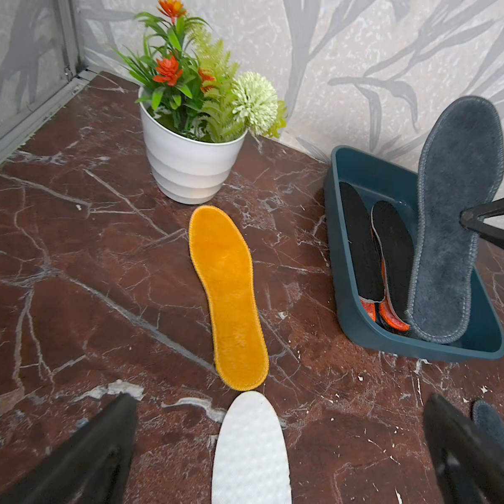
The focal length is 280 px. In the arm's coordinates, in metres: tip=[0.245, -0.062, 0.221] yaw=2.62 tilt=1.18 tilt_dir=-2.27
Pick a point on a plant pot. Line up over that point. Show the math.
Plant pot: at (190, 165)
Where the gripper would land: (191, 461)
Error right in the picture ≈ -0.064 m
Error up in the picture ≈ 0.263 m
Picture right, in the arm's axes = (cos(yaw), sin(yaw)) = (cos(2.62), sin(2.62)) = (-0.867, 0.498)
Picture up, in the arm's axes = (-sin(yaw), cos(yaw)) = (-0.498, -0.867)
Move = error right * picture right + error up * picture up = -0.064 * (-0.867, 0.498) + 0.263 * (-0.498, -0.867) = (-0.075, -0.260) m
Target = tip + move = (0.245, -0.062) + (-0.075, -0.260) = (0.170, -0.322) m
Distance to move = sqrt((-0.075)^2 + (-0.260)^2) = 0.271 m
Lined up already (within 0.02 m)? 0.271 >= 0.02, so no
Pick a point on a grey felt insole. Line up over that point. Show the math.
Grey felt insole: at (462, 153)
Where the gripper would land: (191, 461)
Error right in the picture ≈ 0.202 m
Error up in the picture ≈ 0.241 m
Picture right, in the arm's axes = (cos(yaw), sin(yaw)) = (cos(2.62), sin(2.62)) = (-0.867, 0.498)
Picture up, in the arm's axes = (-sin(yaw), cos(yaw)) = (-0.498, -0.867)
Move = error right * picture right + error up * picture up = 0.202 * (-0.867, 0.498) + 0.241 * (-0.498, -0.867) = (-0.295, -0.108) m
Target = tip + move = (0.245, -0.062) + (-0.295, -0.108) = (-0.050, -0.170) m
Distance to move = sqrt((-0.295)^2 + (-0.108)^2) = 0.314 m
Lined up already (within 0.02 m)? 0.314 >= 0.02, so no
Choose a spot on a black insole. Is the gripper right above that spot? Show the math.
Black insole: at (358, 223)
Where the gripper would land: (191, 461)
Error right in the picture ≈ 0.208 m
Error up in the picture ≈ 0.309 m
Picture right, in the arm's axes = (cos(yaw), sin(yaw)) = (cos(2.62), sin(2.62)) = (-0.867, 0.498)
Picture up, in the arm's axes = (-sin(yaw), cos(yaw)) = (-0.498, -0.867)
Move = error right * picture right + error up * picture up = 0.208 * (-0.867, 0.498) + 0.309 * (-0.498, -0.867) = (-0.334, -0.164) m
Target = tip + move = (0.245, -0.062) + (-0.334, -0.164) = (-0.089, -0.226) m
Distance to move = sqrt((-0.334)^2 + (-0.164)^2) = 0.372 m
Lined up (within 0.02 m)? 0.372 >= 0.02, so no
